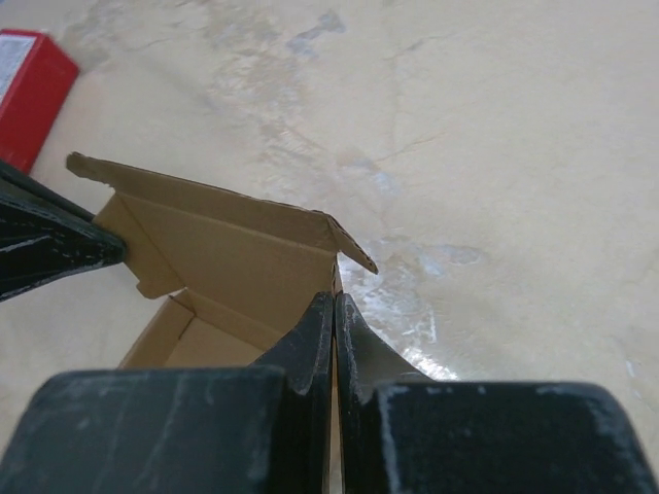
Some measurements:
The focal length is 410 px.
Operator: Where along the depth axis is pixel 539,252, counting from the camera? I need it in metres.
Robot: 0.263 m.
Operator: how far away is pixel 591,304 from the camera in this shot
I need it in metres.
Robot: 0.247 m.
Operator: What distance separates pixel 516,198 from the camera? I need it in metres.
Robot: 0.279 m.
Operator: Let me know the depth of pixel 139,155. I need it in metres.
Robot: 0.340 m.
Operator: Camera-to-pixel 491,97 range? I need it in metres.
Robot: 0.310 m.
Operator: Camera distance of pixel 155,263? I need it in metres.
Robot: 0.223 m.
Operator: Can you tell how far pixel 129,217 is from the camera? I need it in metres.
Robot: 0.199 m.
